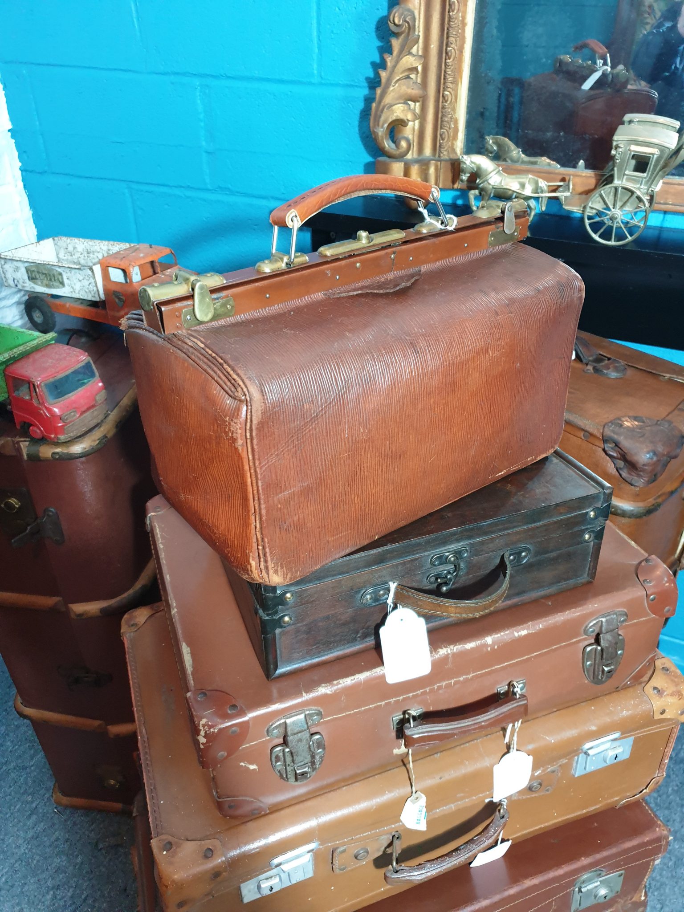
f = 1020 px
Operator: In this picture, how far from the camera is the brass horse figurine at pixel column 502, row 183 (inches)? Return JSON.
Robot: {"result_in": 52.7}
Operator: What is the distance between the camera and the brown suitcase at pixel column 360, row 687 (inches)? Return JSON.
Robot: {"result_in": 39.3}
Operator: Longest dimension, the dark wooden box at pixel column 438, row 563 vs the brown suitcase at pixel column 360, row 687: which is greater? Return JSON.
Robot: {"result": "brown suitcase"}
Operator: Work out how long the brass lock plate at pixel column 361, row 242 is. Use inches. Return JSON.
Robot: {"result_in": 3.4}
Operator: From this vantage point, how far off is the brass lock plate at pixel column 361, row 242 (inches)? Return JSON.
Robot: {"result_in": 38.7}
